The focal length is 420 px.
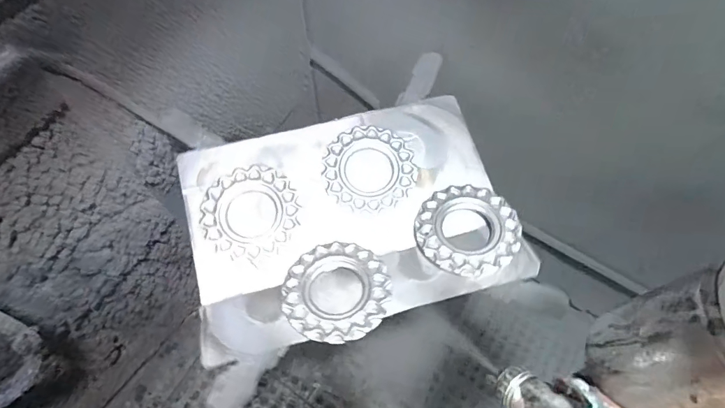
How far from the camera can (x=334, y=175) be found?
0.722 metres

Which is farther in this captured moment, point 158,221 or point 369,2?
point 369,2

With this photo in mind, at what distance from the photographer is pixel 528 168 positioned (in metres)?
0.895

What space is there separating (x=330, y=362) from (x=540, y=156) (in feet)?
2.792

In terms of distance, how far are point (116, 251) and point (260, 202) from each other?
1.155 ft

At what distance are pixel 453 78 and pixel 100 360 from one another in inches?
41.92

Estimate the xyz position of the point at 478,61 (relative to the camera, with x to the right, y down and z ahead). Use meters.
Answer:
(0.266, -0.325, 0.957)

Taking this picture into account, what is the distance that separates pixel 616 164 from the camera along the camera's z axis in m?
0.760

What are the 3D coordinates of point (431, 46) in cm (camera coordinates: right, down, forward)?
(16.5, -37.8, 100.4)

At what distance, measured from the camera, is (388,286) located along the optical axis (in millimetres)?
632

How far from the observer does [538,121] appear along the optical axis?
0.882 m

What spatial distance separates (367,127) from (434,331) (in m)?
0.782

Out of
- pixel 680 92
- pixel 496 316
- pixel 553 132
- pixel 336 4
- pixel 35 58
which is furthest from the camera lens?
pixel 496 316

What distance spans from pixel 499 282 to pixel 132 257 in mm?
732

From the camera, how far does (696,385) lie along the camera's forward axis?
210 mm

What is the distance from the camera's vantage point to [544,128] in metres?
0.874

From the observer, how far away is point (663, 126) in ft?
2.300

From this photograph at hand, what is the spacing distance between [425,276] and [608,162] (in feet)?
1.384

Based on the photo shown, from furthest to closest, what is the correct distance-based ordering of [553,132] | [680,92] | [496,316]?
1. [496,316]
2. [553,132]
3. [680,92]

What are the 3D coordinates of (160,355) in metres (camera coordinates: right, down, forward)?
(-0.580, 0.434, 1.200)

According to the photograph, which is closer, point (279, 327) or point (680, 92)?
point (279, 327)

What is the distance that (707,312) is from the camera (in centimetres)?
20.1

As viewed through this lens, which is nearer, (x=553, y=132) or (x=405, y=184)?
(x=405, y=184)
